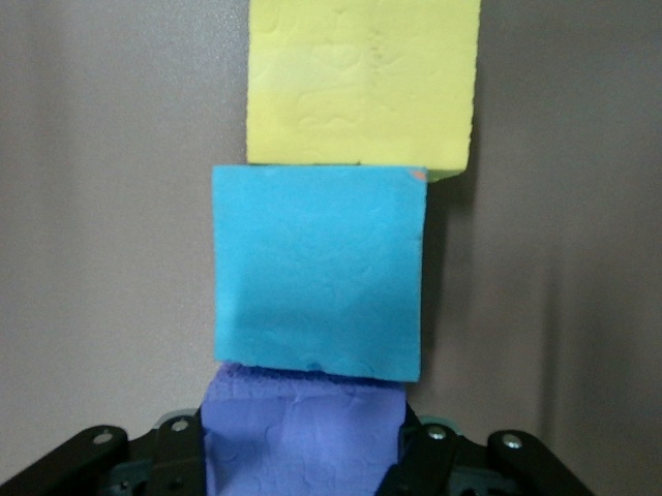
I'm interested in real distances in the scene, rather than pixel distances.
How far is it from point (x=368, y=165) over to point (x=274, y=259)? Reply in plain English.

Estimated: 0.037 meters.

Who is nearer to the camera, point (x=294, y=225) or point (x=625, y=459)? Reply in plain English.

Point (x=294, y=225), by the look of it.

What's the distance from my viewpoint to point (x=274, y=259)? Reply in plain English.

Maybe 0.113 meters.

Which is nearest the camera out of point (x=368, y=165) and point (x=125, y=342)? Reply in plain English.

Going with point (x=368, y=165).

